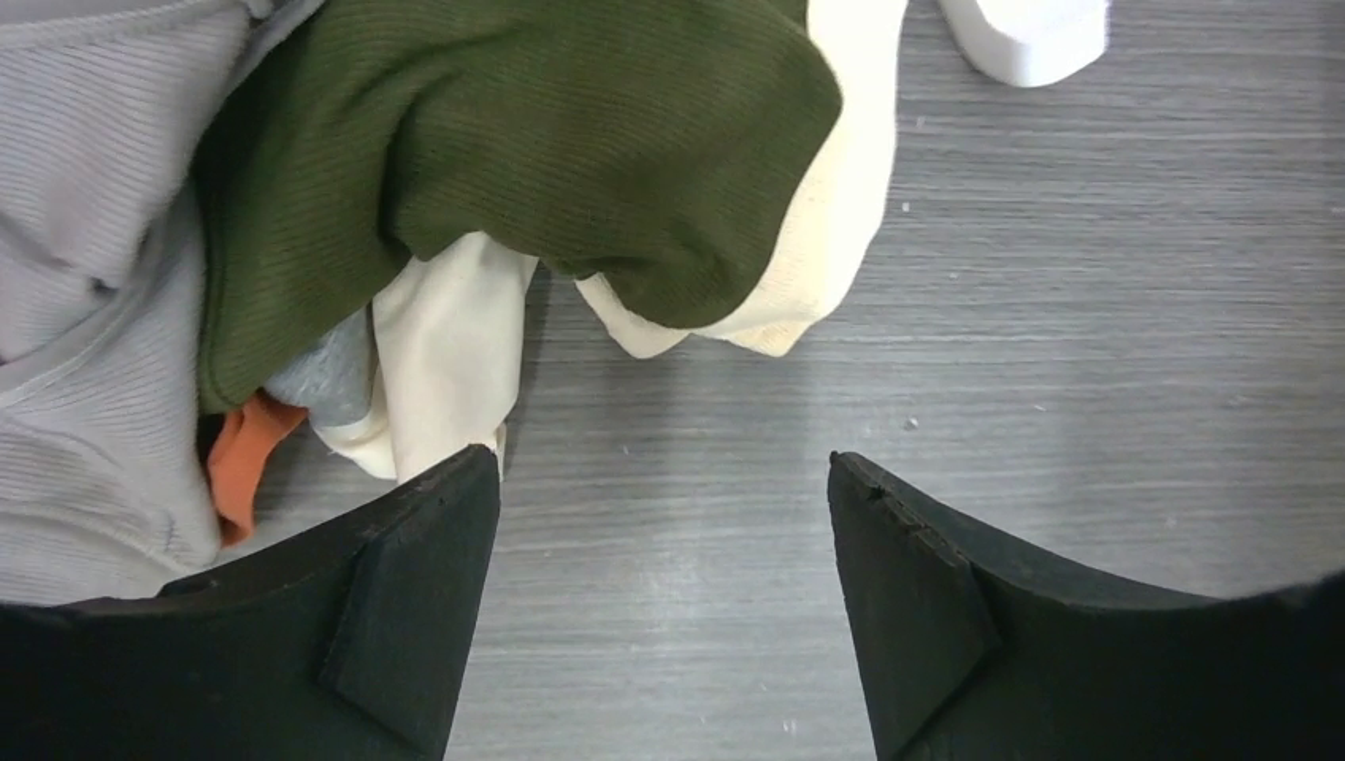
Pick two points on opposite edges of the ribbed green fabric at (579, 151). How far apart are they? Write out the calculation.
Actual size ≈ 15.7 cm
Endpoints: (203, 218), (839, 106)
Apparent size = √((839 − 203)² + (218 − 106)²) = 646 px
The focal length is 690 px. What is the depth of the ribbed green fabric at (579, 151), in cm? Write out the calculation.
Depth = focal length × actual size / apparent size = 690 × 15.7 / 646 = 16.8 cm
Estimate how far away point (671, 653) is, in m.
0.23
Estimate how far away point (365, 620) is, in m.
0.09
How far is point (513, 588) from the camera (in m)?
0.22
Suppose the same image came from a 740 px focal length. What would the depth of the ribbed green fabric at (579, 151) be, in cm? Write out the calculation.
Depth = focal length × actual size / apparent size = 740 × 15.7 / 646 = 18.0 cm
